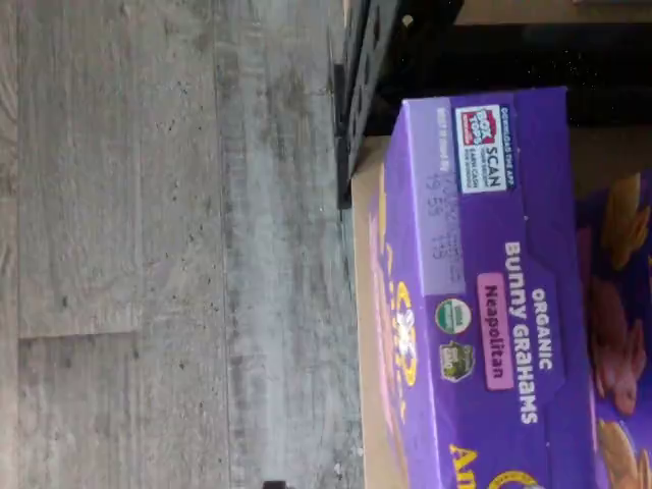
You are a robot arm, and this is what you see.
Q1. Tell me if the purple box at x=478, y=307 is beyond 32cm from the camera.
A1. No.

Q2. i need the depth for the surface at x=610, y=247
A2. 26.9cm.

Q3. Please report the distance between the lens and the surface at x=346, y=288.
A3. 44.5cm.

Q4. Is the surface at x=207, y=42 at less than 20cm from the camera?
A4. No.

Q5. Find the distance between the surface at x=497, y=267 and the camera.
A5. 17.1cm.

